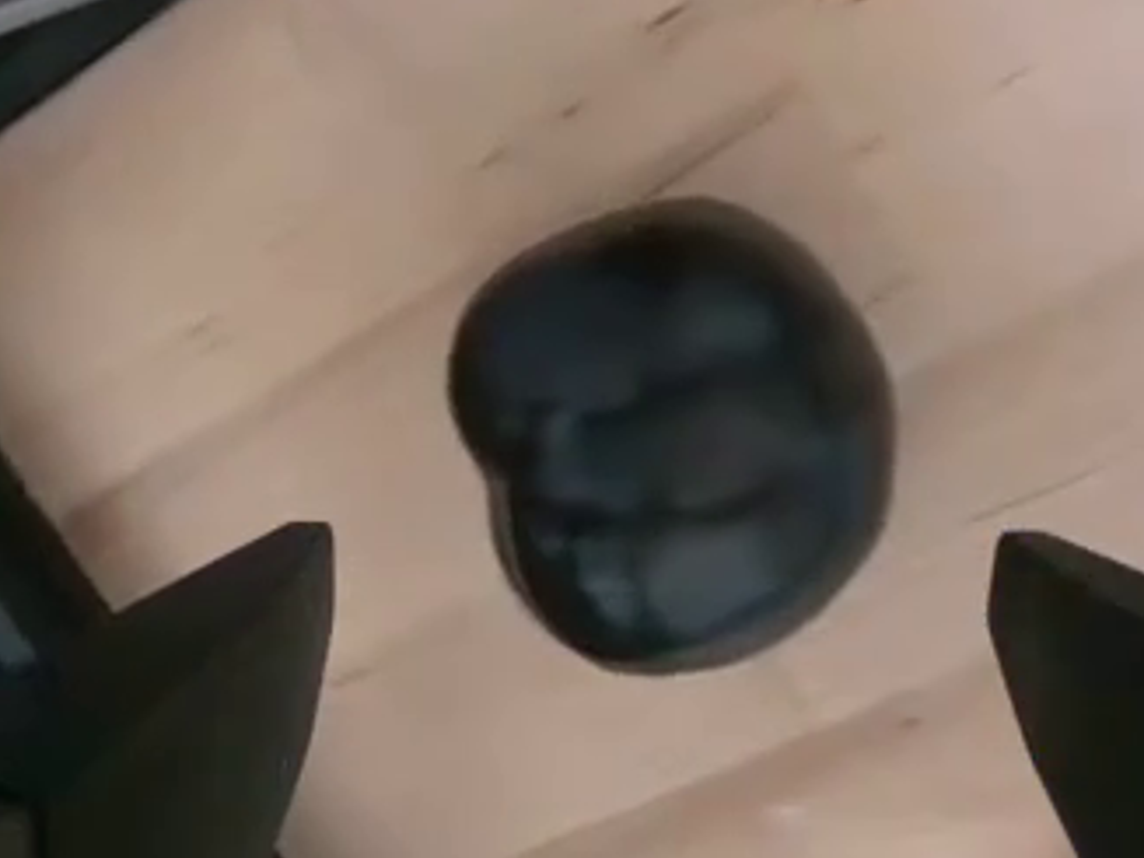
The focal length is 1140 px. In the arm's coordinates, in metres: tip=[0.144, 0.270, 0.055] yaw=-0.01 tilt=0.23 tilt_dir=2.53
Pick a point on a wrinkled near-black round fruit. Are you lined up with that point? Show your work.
Wrinkled near-black round fruit: pixel (669, 432)
Where the gripper would land: (695, 519)
Offset right in the picture ≈ -0.003 m
Offset up in the picture ≈ 0.010 m
Picture right, in the arm's axes = (cos(yaw), sin(yaw)) = (cos(-0.01), sin(-0.01)) = (1.000, -0.010)
Picture up, in the arm's axes = (-sin(yaw), cos(yaw)) = (0.010, 1.000)
Move = offset right × picture right + offset up × picture up = -0.003 × (1.000, -0.010) + 0.010 × (0.010, 1.000) = (-0.003, 0.010) m
New position = tip + move = (0.144, 0.270) + (-0.003, 0.010) = (0.141, 0.280) m
Distance to move = √((-0.003)² + 0.010²) = 0.010 m
Lined up (within 0.02 m)? 0.010 < 0.02, so yes
